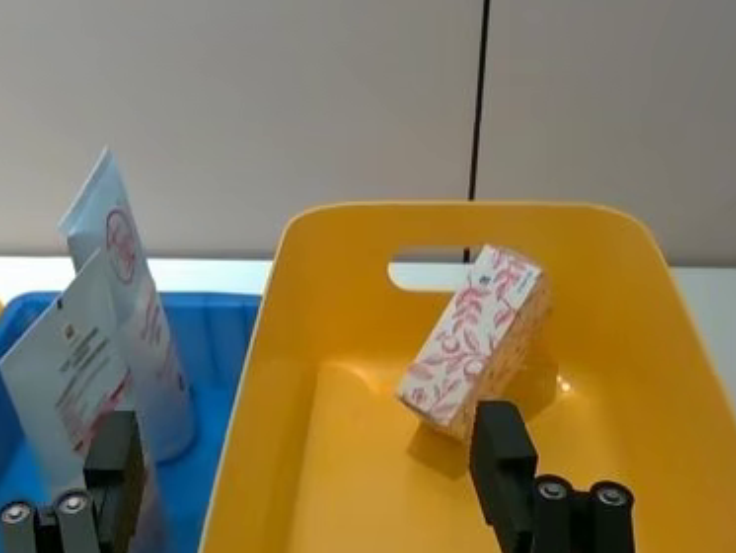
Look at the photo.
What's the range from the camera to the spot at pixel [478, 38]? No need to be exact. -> 541 millimetres
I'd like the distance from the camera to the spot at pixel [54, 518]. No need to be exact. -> 145 millimetres
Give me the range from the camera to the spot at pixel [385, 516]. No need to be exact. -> 421 millimetres
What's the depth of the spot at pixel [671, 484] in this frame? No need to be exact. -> 370 millimetres
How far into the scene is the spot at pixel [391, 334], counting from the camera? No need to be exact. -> 506 millimetres
